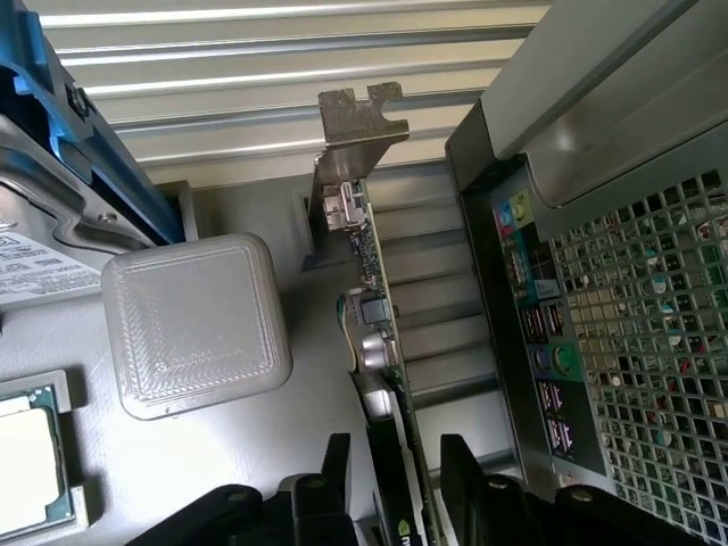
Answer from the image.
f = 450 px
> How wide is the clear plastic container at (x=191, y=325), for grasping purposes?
1.1 inches
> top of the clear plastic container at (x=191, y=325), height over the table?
5.6 inches
